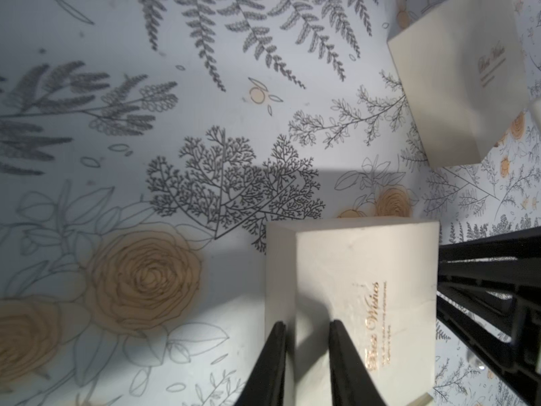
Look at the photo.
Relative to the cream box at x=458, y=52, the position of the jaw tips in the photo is lower.
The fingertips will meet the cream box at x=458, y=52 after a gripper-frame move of 9.0 centimeters to the right, 10.0 centimeters up and 9.2 centimeters forward.
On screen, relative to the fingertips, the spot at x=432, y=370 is lower.
